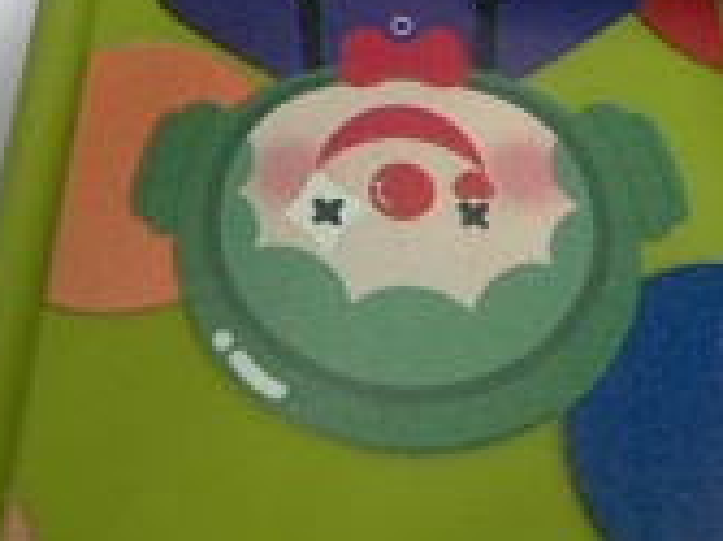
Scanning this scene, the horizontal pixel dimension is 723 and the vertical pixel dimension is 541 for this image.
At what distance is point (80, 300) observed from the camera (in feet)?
0.26

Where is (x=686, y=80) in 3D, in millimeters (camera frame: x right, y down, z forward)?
(29, -17, 89)

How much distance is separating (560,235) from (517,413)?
0.02 metres

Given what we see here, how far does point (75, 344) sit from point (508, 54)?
47 mm

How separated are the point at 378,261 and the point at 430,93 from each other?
0.058ft

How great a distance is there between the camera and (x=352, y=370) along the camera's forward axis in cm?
7.7

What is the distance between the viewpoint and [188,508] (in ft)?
0.23

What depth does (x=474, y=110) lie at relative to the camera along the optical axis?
0.09 meters

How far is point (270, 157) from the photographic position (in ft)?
0.28

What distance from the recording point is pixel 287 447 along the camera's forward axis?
0.07 meters

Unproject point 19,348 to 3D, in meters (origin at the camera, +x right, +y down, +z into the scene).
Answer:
(-0.028, 0.006, 0.076)

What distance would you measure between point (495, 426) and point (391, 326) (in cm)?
1.2

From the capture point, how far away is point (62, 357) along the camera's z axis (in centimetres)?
7.7

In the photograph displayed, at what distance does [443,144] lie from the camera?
8.5 cm

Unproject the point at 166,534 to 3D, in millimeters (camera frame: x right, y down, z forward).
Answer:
(-15, 20, 71)

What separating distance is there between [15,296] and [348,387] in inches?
1.14

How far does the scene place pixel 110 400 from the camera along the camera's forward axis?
0.07 m
